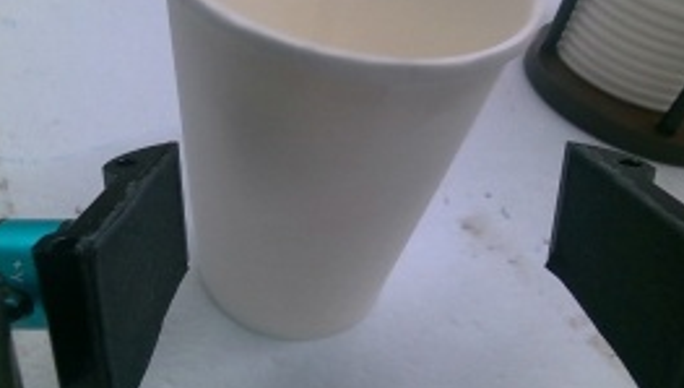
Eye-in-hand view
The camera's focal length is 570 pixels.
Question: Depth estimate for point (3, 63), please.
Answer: 209 mm

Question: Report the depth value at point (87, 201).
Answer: 169 mm

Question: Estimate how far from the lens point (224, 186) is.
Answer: 111 mm

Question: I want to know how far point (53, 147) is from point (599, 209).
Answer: 164 mm

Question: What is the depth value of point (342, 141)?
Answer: 95 mm

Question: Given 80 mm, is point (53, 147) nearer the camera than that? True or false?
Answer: false

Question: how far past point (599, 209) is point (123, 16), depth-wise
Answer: 152 mm

